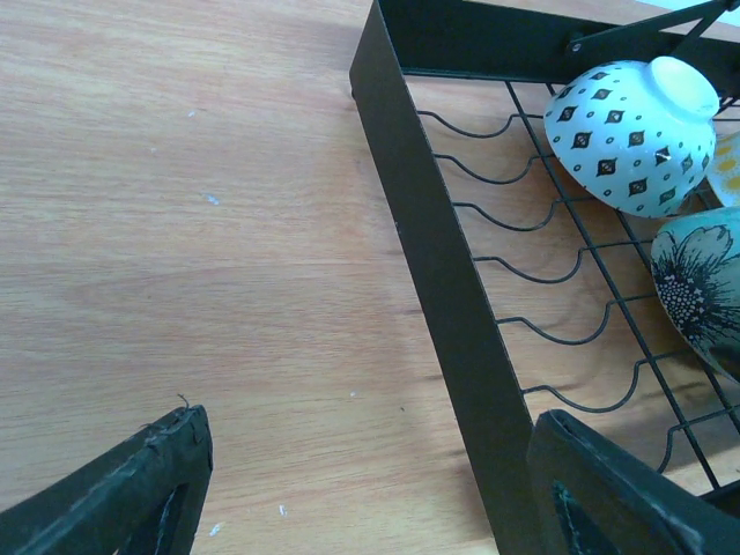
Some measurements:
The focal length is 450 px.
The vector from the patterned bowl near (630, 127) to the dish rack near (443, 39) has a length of five inches.
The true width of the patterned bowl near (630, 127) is four inches.
